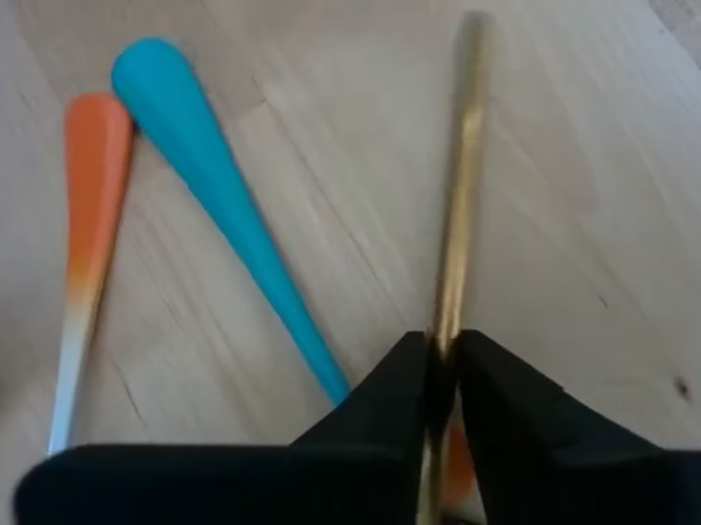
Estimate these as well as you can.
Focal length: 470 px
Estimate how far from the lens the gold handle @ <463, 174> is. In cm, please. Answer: 10.5 cm
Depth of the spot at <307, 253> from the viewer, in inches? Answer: 4.3 in
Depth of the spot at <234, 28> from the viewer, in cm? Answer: 11.7 cm
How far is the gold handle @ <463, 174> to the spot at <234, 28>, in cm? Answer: 6.6 cm
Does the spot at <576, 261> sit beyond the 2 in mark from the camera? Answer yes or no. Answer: yes
